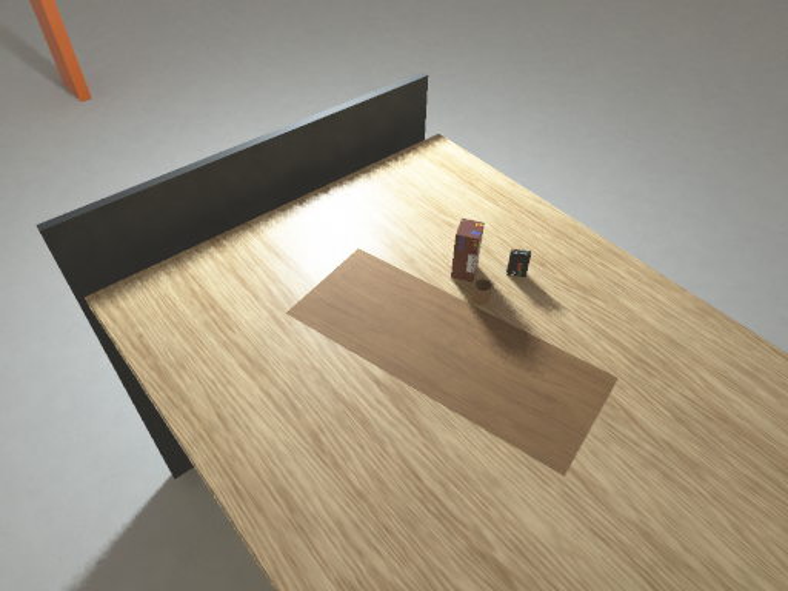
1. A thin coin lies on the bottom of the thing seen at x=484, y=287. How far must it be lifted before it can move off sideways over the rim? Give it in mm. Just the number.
31
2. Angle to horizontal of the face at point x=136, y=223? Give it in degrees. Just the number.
90
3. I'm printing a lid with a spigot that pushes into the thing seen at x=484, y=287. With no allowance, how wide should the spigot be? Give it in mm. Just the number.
28
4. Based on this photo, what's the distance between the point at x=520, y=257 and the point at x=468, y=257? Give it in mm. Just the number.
98
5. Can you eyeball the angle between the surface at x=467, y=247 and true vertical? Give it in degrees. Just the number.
0
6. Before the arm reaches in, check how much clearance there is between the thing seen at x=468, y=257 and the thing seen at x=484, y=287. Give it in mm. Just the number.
26
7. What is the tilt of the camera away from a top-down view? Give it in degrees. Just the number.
43
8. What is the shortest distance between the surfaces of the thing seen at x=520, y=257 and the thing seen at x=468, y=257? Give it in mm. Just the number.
54
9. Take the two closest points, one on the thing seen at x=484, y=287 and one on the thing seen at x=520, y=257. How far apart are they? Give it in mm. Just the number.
65
